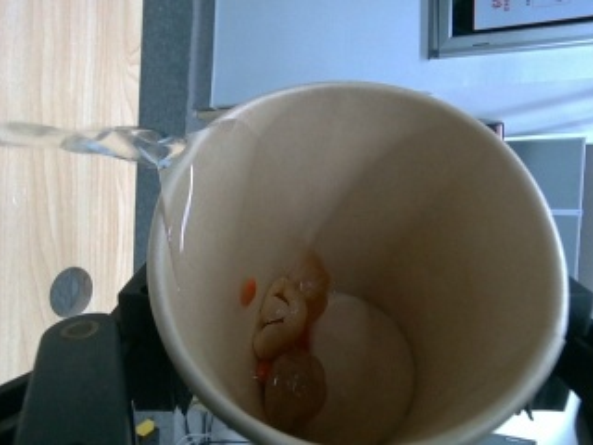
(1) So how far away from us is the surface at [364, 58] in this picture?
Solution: That's 1408 mm.
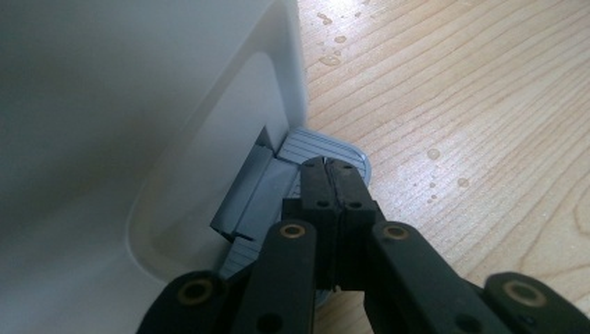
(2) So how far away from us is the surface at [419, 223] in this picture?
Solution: That's 113 mm.
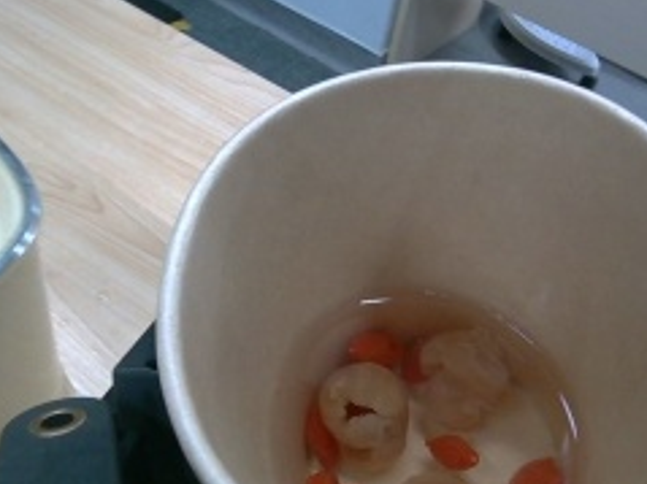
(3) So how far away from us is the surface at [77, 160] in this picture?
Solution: That's 391 mm.
